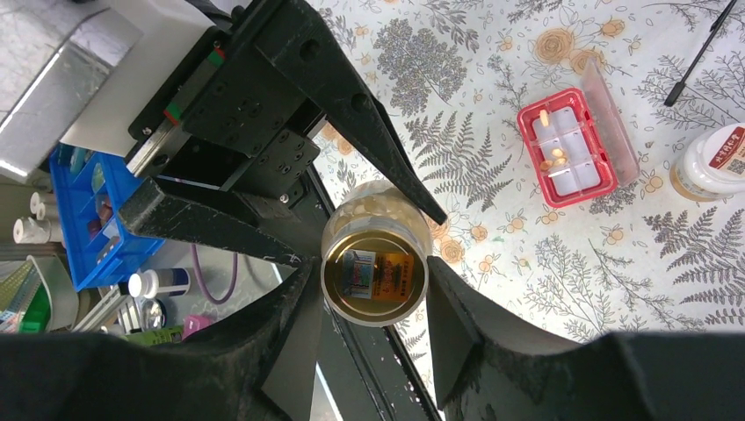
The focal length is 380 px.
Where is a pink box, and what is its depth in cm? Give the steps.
Position in the image: (546, 103)
Endpoints: (556, 93), (598, 195)
Size in the image = sqrt((598 - 556)^2 + (195 - 93)^2) = 110 px
Physical size ≈ 11.4 cm
Distance = focal length * physical size / size in the image = 380 * 11.4 / 110 = 39.4 cm
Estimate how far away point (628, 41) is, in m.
0.378
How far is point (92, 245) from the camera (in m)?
0.792
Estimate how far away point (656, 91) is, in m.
0.364
